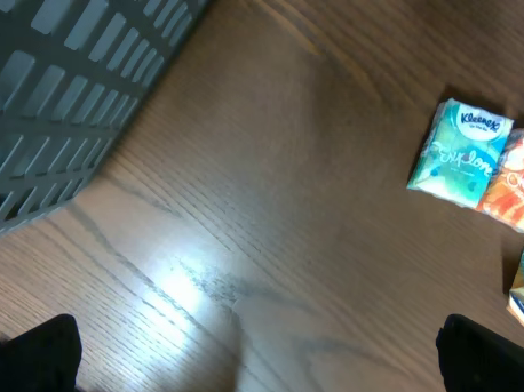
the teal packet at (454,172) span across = 0.05 meters
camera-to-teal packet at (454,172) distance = 0.28 meters
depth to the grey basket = 0.15 meters
